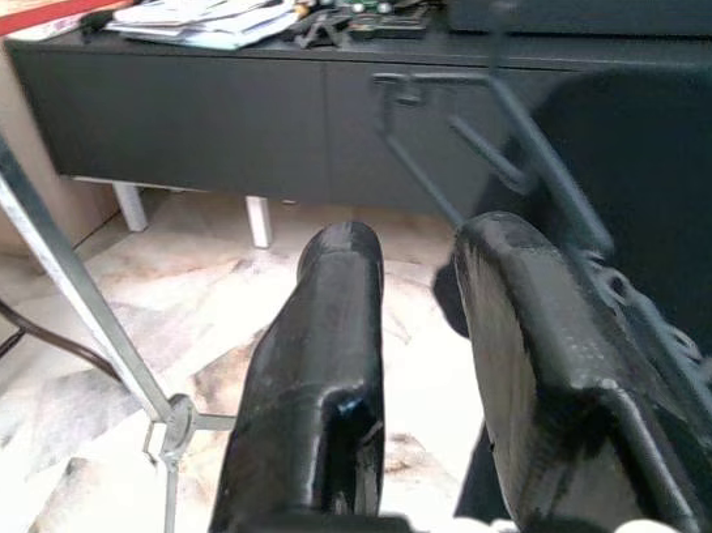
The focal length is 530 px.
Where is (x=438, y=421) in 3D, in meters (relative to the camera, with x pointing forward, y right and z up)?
(1.036, 0.160, -0.303)

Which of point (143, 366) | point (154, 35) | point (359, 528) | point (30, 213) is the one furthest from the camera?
point (154, 35)

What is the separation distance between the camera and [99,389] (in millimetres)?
1094

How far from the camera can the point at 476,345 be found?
92 mm

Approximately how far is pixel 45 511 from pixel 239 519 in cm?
104.7

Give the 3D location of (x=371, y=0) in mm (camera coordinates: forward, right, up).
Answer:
(1215, 36, 616)

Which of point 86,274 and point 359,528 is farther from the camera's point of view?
point 86,274

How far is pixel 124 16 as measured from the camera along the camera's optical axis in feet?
3.874

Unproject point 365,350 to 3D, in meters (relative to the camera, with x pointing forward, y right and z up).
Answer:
(0.068, 0.001, -0.011)

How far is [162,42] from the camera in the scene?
113.7 centimetres

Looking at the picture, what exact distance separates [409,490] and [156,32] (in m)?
1.064

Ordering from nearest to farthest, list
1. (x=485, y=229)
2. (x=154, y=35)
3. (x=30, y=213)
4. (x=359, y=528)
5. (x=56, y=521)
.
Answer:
(x=359, y=528)
(x=485, y=229)
(x=30, y=213)
(x=56, y=521)
(x=154, y=35)

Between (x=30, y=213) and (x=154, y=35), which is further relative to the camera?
(x=154, y=35)

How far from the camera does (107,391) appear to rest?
1.090 meters

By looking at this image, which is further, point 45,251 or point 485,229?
point 45,251

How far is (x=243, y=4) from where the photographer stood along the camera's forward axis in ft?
4.008

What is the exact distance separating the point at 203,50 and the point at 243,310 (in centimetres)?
60.3

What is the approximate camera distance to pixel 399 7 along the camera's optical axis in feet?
3.857

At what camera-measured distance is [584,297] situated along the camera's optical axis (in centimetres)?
6.9

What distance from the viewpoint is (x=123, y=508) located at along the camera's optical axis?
0.889 m

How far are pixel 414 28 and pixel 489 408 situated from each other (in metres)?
1.143

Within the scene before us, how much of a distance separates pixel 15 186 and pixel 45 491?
2.337 ft

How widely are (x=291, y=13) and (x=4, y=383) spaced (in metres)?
1.036
